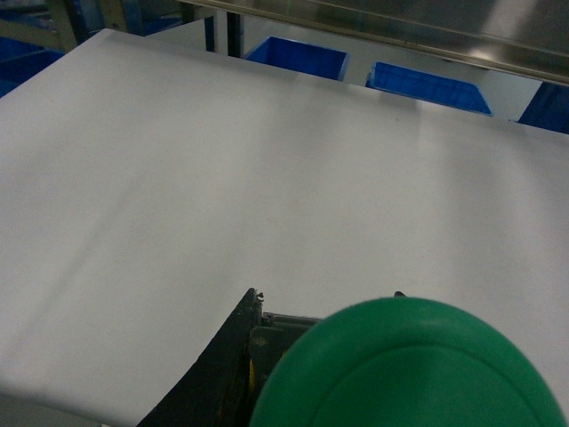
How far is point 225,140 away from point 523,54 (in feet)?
1.246

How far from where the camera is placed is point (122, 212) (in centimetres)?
34.0

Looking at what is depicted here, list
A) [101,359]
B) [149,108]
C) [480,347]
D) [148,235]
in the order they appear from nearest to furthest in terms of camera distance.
[480,347] → [101,359] → [148,235] → [149,108]

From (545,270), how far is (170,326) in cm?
36.1

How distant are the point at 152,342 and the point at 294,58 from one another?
1457mm

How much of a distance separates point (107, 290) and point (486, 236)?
37.1 cm

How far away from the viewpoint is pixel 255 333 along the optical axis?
0.255 feet

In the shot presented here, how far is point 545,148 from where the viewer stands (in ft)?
1.639

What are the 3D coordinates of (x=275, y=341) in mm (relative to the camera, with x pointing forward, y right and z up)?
(77, -3, -26)

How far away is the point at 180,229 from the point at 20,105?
0.934 feet

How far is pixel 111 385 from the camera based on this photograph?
24.4 centimetres

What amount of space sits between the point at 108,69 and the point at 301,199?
35.1cm

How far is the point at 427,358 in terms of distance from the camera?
6.0 centimetres

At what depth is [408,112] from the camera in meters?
0.512

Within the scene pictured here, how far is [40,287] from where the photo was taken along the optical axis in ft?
0.927

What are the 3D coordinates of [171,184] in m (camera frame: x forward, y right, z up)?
(0.371, -0.123, 0.038)

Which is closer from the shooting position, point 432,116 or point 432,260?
point 432,260

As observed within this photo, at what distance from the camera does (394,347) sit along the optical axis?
0.200 ft

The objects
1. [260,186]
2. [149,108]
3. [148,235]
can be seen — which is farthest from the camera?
[149,108]

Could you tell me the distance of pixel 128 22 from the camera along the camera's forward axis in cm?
65.6

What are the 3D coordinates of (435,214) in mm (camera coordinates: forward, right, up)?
(389, 160, 7)

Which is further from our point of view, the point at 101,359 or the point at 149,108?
the point at 149,108

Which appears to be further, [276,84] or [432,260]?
[276,84]
